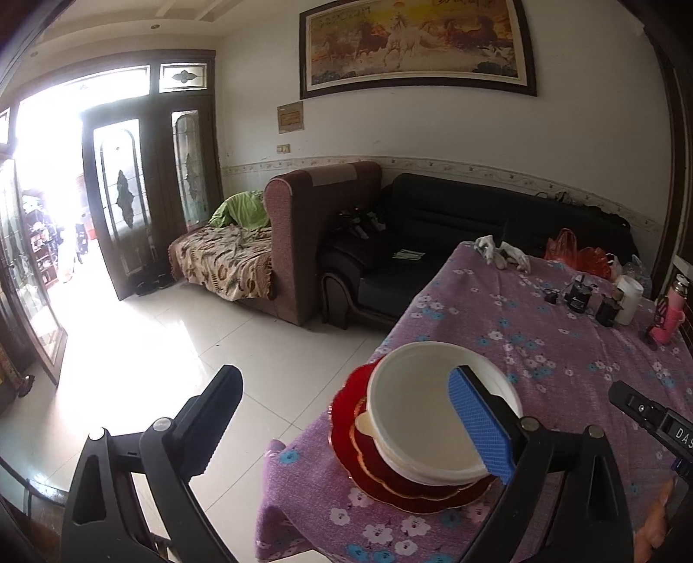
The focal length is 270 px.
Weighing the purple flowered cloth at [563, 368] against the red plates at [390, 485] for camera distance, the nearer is the red plates.
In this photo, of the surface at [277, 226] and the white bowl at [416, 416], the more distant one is the surface at [277, 226].
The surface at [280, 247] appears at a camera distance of 1.41 m.
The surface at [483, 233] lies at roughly 1.47 m from the camera.
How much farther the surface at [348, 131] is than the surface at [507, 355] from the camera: 1.52 m.
